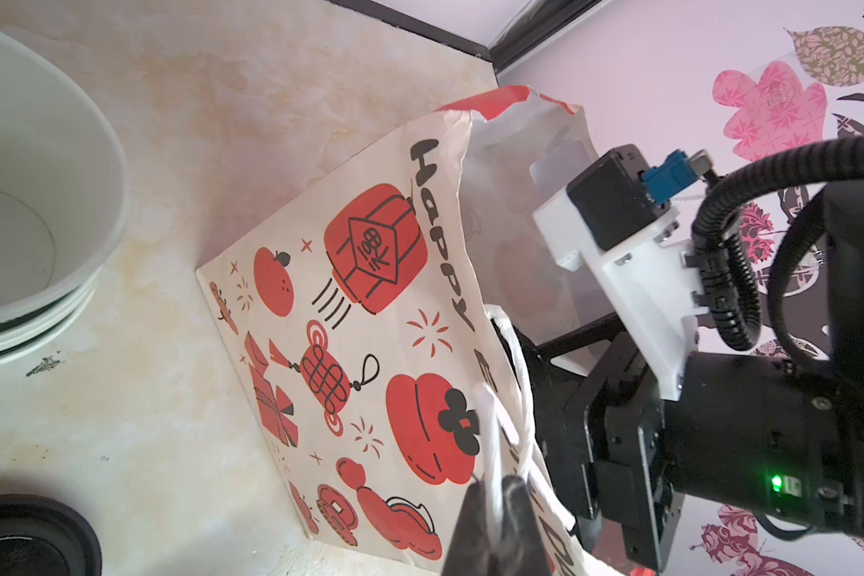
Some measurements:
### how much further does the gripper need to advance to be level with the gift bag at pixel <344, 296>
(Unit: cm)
11.5 centimeters

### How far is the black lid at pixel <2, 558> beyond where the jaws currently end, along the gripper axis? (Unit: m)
0.056 meters

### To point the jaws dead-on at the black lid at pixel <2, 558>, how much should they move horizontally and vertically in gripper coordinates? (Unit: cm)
left: 22.4 centimeters, down: 10.8 centimeters

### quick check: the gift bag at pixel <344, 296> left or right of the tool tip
left

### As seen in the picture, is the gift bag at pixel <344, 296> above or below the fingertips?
above

